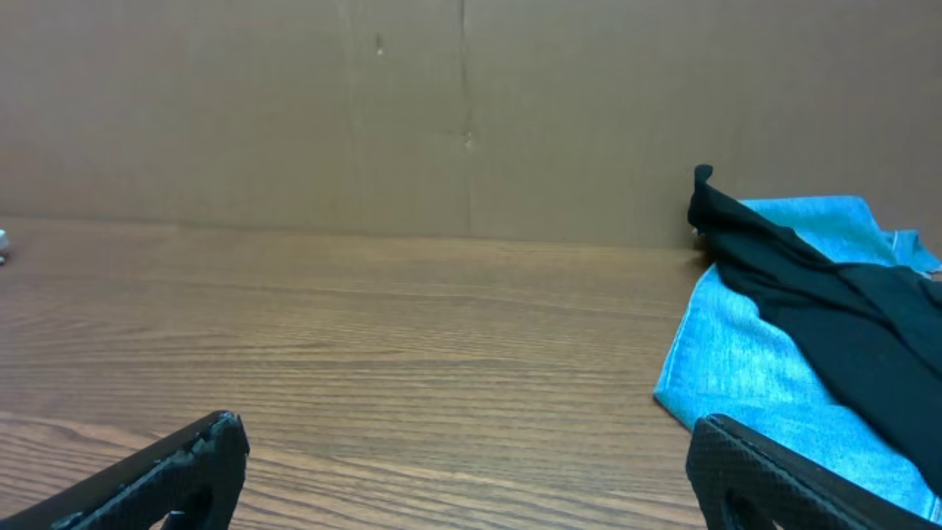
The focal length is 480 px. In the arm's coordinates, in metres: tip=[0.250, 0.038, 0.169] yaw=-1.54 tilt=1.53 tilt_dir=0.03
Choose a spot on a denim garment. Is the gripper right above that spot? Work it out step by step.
Denim garment: at (738, 374)
Where the gripper would land: below the image
Error right in the image ≈ 0.208 m
Error up in the image ≈ 0.223 m
Image right, in the arm's axes = (cos(yaw), sin(yaw)) = (cos(-1.54), sin(-1.54)) = (0.031, -1.000)
Image up, in the arm's axes = (-sin(yaw), cos(yaw)) = (1.000, 0.031)
Move = error right × image right + error up × image up = 0.208 × (0.031, -1.000) + 0.223 × (1.000, 0.031) = (0.229, -0.201) m
Target = tip + move = (0.250, 0.038) + (0.229, -0.201) = (0.479, -0.163) m
Distance to move = √(0.229² + (-0.201)²) = 0.305 m
Lined up (within 0.02 m)? 0.305 ≥ 0.02, so no
